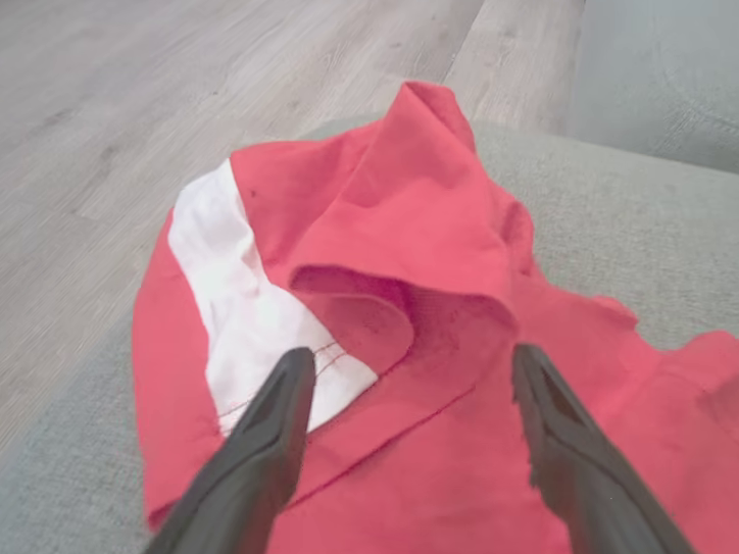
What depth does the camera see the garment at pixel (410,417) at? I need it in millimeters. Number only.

135

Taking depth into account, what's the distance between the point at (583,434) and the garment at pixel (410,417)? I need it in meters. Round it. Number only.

0.07

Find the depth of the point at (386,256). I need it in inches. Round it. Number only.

5

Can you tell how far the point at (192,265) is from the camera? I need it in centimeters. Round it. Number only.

19

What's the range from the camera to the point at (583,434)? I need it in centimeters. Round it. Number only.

8

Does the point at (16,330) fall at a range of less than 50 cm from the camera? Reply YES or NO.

NO

